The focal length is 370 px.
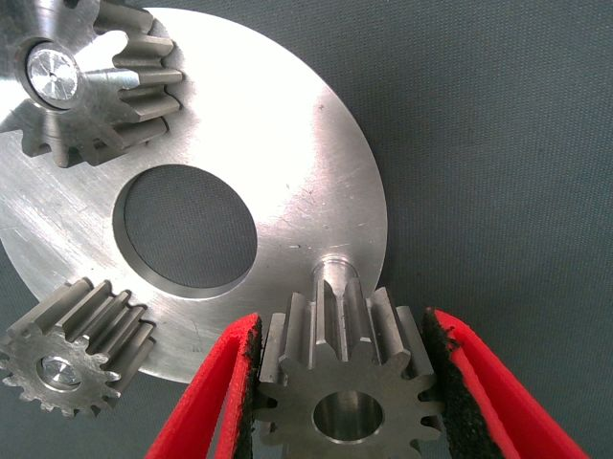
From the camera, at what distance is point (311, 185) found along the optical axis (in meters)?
0.115

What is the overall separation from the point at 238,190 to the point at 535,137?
9.4 cm

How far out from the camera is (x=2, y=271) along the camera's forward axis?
0.467ft

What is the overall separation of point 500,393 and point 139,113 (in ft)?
0.311

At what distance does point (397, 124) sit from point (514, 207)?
0.161 feet

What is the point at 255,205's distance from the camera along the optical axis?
11.9 centimetres

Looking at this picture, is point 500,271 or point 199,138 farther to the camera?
point 500,271

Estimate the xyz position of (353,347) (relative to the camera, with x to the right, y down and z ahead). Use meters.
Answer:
(0.009, 0.022, 0.074)

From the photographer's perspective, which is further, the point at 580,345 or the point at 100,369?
the point at 580,345

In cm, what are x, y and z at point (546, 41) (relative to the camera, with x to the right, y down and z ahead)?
(6.6, -5.4, 10.2)

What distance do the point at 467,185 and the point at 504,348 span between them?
0.071 metres

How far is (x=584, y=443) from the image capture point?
16.5cm

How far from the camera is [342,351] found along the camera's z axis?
77 millimetres

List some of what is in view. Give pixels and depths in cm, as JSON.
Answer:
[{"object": "bare pin", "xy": [332, 270], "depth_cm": 12.0}]

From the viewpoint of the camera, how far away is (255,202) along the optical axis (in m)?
0.119

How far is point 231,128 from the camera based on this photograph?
0.109 meters

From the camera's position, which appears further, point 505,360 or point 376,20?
point 505,360

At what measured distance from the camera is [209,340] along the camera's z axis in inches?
5.62
